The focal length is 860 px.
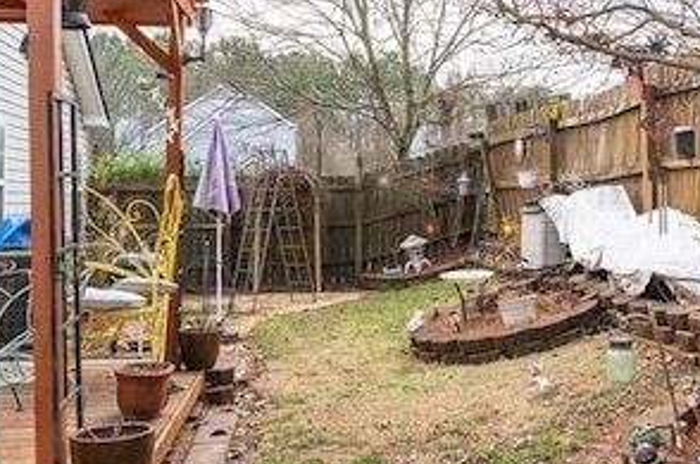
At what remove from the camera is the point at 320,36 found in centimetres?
1604

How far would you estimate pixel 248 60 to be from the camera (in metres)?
17.4

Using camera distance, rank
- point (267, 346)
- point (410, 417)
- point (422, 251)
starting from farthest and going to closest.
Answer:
point (422, 251) → point (267, 346) → point (410, 417)

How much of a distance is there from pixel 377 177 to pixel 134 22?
651cm

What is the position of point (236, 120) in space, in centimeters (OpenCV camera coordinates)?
(-273, -280, 2172)

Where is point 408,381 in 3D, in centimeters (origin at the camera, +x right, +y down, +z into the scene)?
(44, 110, 630)

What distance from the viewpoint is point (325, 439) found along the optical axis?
4.99 m

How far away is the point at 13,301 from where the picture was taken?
4.35 meters

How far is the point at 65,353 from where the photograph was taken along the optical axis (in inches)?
138

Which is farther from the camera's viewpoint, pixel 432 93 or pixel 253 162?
pixel 432 93

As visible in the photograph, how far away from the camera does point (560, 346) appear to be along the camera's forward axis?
254 inches

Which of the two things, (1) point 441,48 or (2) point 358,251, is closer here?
(2) point 358,251

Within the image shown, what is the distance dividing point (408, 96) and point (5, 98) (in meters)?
7.67

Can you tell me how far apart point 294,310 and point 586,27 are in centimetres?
725

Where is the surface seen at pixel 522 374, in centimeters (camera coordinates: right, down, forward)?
(119, 98, 578)

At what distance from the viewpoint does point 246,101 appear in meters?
19.7

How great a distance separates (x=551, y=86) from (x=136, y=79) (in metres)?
14.2

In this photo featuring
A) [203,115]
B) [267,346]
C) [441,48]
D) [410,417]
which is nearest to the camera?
[410,417]

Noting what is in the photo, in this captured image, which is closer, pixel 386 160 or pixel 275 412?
pixel 275 412

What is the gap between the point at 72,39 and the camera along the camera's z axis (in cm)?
459

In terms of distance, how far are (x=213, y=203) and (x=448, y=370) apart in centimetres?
266

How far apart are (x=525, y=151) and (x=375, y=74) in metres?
5.91

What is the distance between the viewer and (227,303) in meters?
11.3
